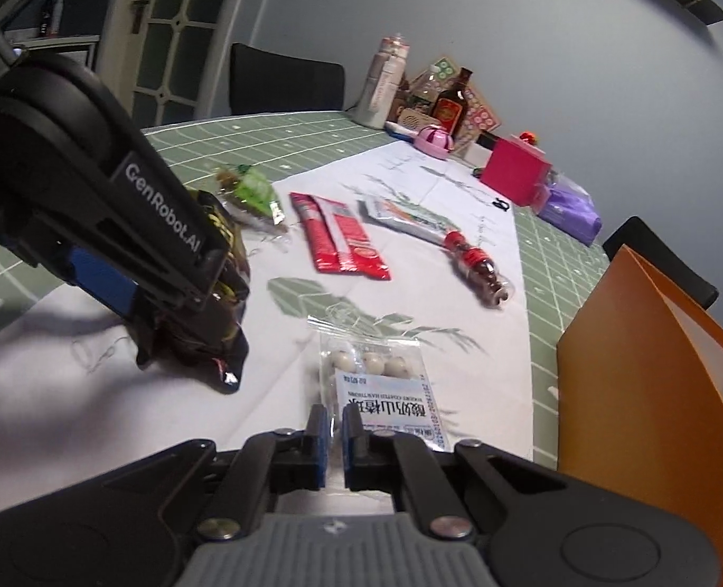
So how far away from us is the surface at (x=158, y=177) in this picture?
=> Roughly 7.8 centimetres
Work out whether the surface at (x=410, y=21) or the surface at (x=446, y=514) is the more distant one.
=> The surface at (x=410, y=21)
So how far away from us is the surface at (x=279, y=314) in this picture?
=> Roughly 23.6 centimetres
